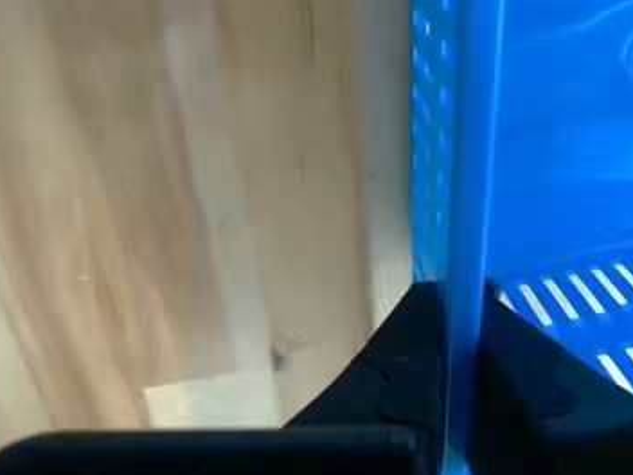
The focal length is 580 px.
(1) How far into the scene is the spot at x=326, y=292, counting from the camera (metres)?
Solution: about 0.216 metres
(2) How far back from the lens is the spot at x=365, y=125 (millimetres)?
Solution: about 183 millimetres
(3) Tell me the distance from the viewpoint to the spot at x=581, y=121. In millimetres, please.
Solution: about 187 millimetres
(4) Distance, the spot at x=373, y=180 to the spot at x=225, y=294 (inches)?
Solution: about 2.6 inches
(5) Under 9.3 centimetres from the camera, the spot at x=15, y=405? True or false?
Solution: false
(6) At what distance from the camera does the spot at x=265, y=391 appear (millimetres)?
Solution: about 237 millimetres
